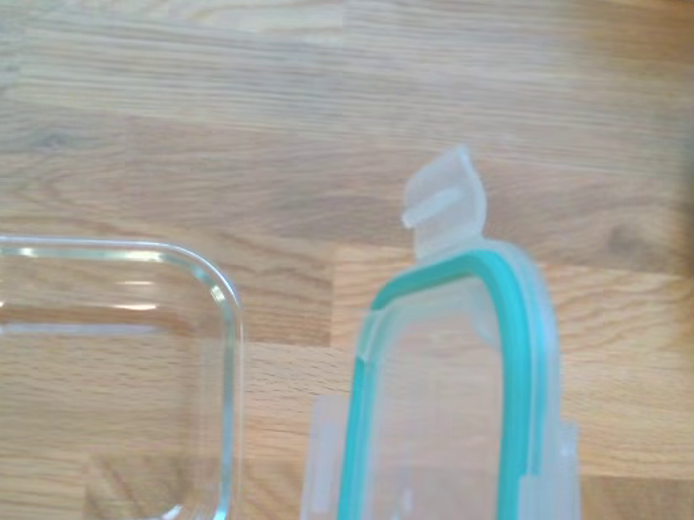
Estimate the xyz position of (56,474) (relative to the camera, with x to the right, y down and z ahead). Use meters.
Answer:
(-0.120, 0.088, 0.341)

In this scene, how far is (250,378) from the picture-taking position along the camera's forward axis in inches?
14.42

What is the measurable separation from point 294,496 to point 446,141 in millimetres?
187

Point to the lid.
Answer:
[451, 433]

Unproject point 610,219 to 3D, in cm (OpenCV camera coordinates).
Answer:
(13.8, -2.1, 42.6)

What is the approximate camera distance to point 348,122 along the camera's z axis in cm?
40.3

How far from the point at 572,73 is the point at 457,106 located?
0.234 feet

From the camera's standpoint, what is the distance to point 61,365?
350mm

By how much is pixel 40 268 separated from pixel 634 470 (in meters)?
0.29

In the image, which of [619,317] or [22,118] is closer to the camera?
[22,118]

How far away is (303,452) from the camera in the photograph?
0.36m

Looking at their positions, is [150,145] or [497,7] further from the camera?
[497,7]

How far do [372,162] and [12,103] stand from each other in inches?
6.59

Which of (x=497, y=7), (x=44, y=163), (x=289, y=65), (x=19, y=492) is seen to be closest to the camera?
(x=19, y=492)

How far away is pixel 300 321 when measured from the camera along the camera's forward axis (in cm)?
37.7

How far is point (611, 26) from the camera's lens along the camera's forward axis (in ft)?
1.48

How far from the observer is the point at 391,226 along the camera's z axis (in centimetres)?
39.7

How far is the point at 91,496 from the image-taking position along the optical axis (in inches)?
13.47
